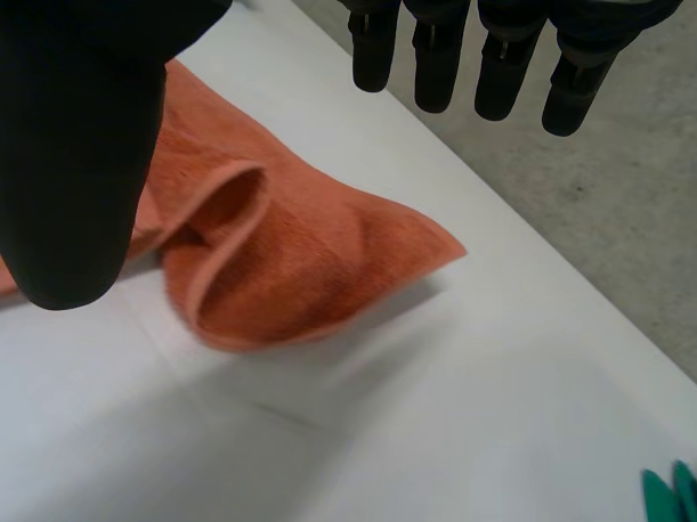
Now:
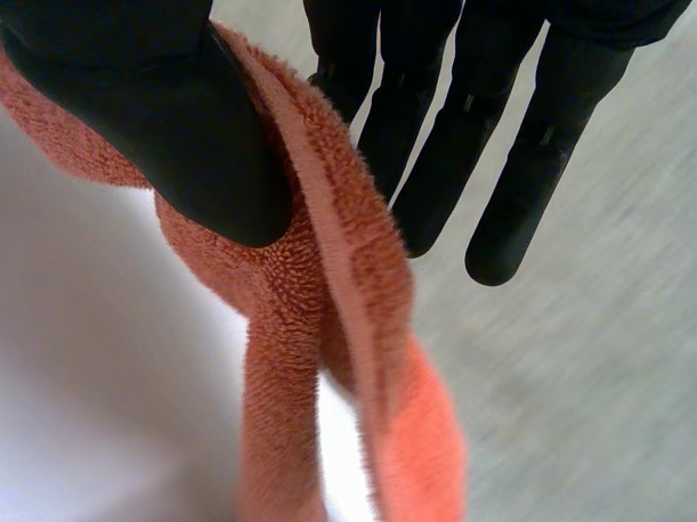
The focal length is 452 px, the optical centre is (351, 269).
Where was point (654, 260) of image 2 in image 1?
out of view
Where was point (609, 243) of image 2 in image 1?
out of view
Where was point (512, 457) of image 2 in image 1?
out of view
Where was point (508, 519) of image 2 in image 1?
out of view
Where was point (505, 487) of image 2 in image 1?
out of view
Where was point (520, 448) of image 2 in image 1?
out of view
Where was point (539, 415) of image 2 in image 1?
out of view
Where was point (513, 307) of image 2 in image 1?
out of view
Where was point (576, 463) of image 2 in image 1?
out of view
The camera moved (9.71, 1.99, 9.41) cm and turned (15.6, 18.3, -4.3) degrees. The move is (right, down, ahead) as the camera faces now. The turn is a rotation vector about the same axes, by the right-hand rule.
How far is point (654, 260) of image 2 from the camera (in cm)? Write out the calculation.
Same point in image 1: out of view, so can't triangulate
Depth by eye ~ 45.0 cm
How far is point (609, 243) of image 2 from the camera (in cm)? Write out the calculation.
Same point in image 1: out of view, so can't triangulate
Depth by eye ~ 46.2 cm
